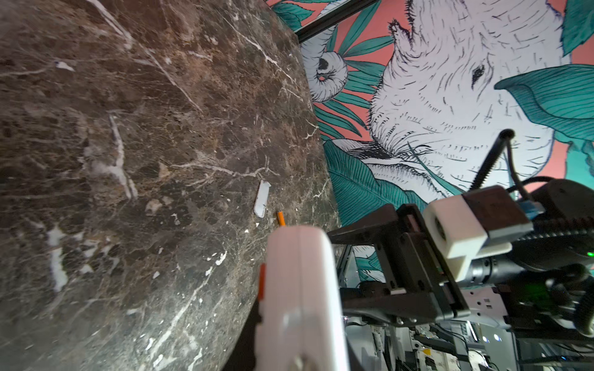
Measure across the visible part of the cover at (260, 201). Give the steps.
Physical size ≈ 6.2 cm
Edges: (258, 216), (265, 181)
Size in pixels = √((265 − 258)² + (216 − 181)²) = 36 px
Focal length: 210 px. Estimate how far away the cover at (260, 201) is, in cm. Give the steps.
Distance = focal length × physical size / size in pixels = 210 × 6.2 / 36 = 36.2 cm
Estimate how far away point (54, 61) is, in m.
0.16
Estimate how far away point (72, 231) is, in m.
0.15
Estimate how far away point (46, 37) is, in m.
0.16
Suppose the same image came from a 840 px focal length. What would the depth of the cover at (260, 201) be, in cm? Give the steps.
Distance = focal length × physical size / size in pixels = 840 × 6.2 / 36 = 144.7 cm
